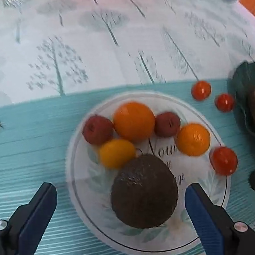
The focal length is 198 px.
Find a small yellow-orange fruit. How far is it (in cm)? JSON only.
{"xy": [116, 153], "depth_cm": 19.1}
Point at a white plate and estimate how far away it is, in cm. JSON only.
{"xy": [92, 199], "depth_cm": 19.4}
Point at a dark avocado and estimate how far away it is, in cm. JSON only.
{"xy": [144, 191], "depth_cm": 15.2}
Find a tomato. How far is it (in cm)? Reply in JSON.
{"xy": [224, 161], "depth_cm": 20.8}
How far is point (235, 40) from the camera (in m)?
0.376
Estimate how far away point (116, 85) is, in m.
0.260
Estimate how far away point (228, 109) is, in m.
0.255
